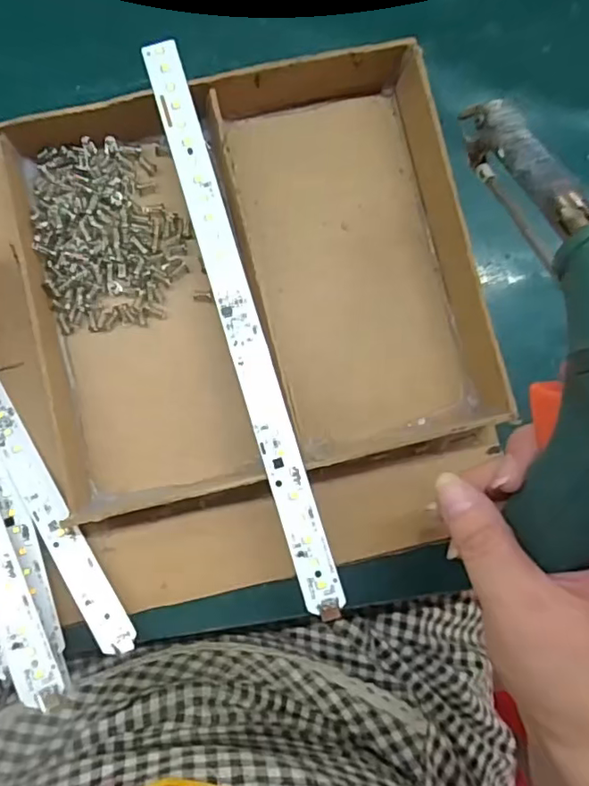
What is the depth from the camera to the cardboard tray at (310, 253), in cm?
29.6
